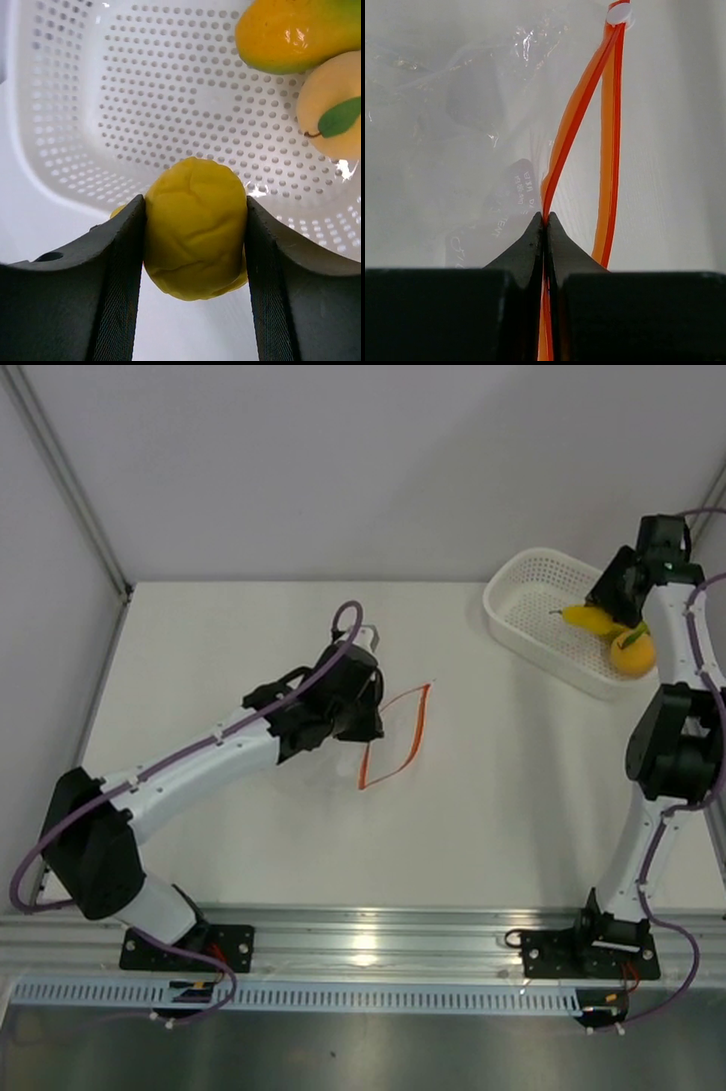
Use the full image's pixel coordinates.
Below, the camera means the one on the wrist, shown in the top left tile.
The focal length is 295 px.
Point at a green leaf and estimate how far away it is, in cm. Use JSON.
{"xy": [354, 101], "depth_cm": 17.9}
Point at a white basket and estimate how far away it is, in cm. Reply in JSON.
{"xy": [64, 136], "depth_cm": 32.2}
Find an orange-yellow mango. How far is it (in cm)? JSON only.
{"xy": [305, 30], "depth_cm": 20.7}
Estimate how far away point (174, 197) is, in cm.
13.0
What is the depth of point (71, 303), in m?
0.07
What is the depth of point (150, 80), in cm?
31.0
